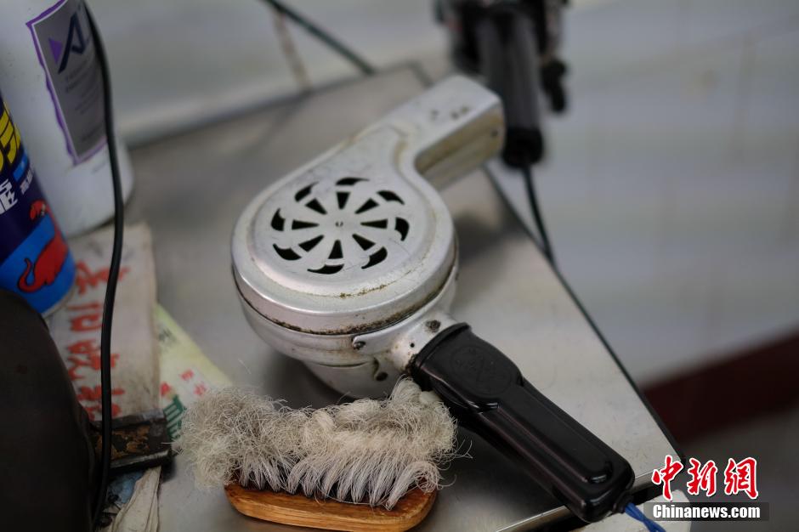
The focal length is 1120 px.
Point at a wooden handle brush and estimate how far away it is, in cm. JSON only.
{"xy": [323, 456], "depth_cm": 52.1}
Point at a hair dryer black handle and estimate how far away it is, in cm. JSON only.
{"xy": [523, 422], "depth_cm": 51.4}
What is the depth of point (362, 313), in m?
0.539
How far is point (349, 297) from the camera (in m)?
0.541
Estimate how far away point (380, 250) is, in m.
0.561
